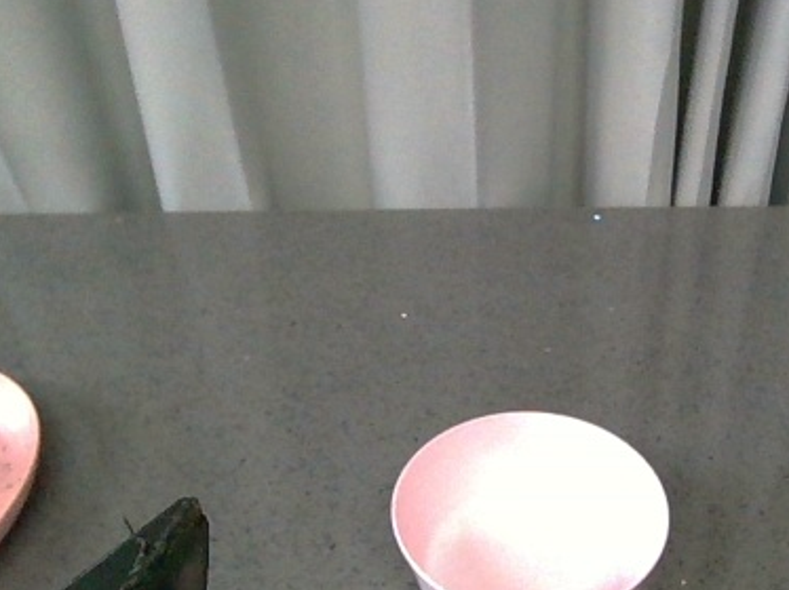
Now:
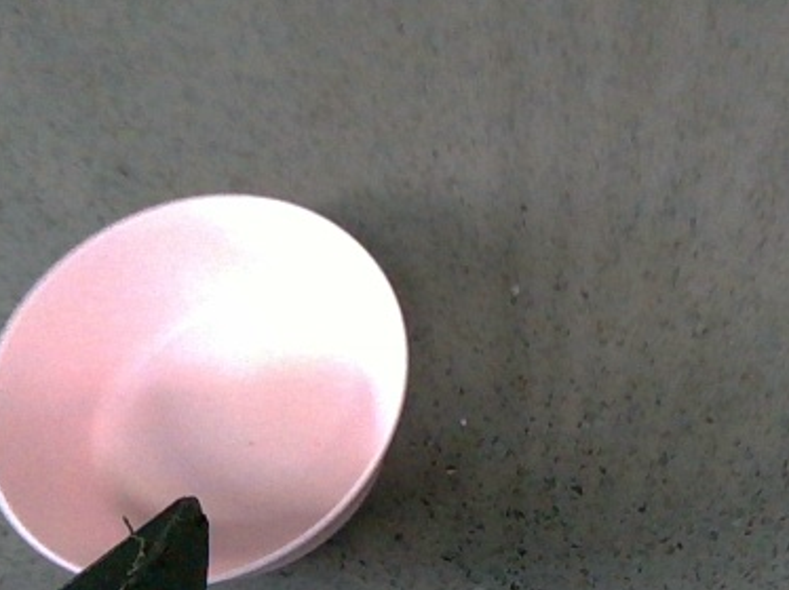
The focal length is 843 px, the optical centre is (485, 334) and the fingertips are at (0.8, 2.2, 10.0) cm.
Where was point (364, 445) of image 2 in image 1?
[627, 577]
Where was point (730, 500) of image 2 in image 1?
out of view
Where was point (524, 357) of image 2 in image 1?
[722, 546]
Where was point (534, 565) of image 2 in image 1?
out of view
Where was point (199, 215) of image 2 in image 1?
[514, 423]
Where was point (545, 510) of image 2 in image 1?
out of view
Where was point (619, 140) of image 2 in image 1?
[772, 423]
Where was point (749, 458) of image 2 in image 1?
out of view
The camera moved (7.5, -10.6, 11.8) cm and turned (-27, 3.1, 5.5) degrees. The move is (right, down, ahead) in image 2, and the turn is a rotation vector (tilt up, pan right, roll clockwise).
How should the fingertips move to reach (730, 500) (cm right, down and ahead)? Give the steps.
In image 1: out of view, so can't triangulate
Depth by eye: about 24.8 cm
Right of the camera = (x - centre x) * depth / focal length = (730 - 485) * 24.8 / 843 = 7.2 cm
Down from the camera = (y - centre y) * depth / focal length = (500 - 334) * 24.8 / 843 = 4.9 cm
From the fingertips = (right, down, depth) - fingertips = (7.2, 4.9, 24.8) - (0.8, 2.2, 10.0) = (6.4, 2.7, 14.8) cm
Between the fingers? no
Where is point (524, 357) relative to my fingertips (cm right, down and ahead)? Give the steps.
In image 1: (722, 546)
Lens distortion: small
With the camera's turn undone = (722, 546) rotated by (27, -3.1, -5.5) degrees = (673, 120)
Shift in y = 120 - 357 = -237 px
Pixels from centre = 120 - 334 = -214 px
Depth = (focal length * move down - pixels from centre * move ahead) / shift = (843 * (-10.6) - (-214) * 11.8) / (-237) = (-8935.8 - (-2525.2)) / (-237) = -6410.6 / (-237) = 27.0 cm
Right of the camera = (x - centre x) * depth / focal length = (524 - 485) * 27.0 / 843 = 1.2 cm
Down from the camera = (y - centre y) * depth / focal length = (357 - 334) * 27.0 / 843 = 0.7 cm
From the fingertips = (right, down, depth) - fingertips = (1.2, 0.7, 27.0) - (0.8, 2.2, 10.0) = (0.4, -1.5, 17.0) cm
Between the fingers? no
